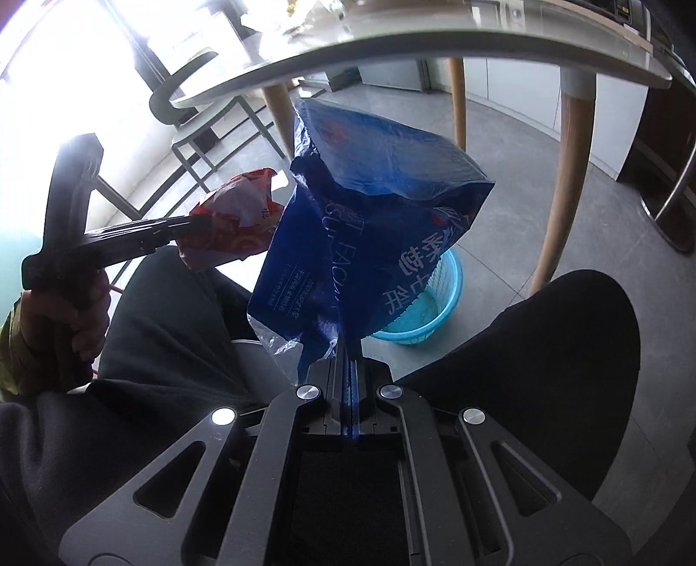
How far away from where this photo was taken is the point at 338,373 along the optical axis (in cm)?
9.3

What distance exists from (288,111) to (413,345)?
2.120ft

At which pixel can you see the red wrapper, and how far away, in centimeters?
(235,222), 21.6 centimeters

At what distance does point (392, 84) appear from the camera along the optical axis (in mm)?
1411

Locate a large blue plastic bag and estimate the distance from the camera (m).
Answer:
(373, 209), 0.093 m

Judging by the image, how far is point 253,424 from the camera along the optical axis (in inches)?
2.81

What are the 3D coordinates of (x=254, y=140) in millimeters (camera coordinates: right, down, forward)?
(-637, -927, 1606)

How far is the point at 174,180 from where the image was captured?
73.21 inches

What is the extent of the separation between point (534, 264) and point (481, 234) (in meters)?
0.204

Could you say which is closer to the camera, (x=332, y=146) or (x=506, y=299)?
(x=332, y=146)

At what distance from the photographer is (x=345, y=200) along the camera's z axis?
0.301 ft

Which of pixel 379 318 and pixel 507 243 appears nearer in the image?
pixel 379 318

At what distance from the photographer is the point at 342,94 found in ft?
5.109

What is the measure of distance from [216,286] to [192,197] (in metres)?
1.523

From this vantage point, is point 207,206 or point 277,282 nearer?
point 277,282

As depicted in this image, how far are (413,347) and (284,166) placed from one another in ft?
3.635

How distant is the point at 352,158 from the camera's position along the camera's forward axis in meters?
0.097

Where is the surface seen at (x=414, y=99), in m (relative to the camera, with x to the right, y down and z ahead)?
(0.390, -1.032, 1.298)

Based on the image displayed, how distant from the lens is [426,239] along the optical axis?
0.328ft
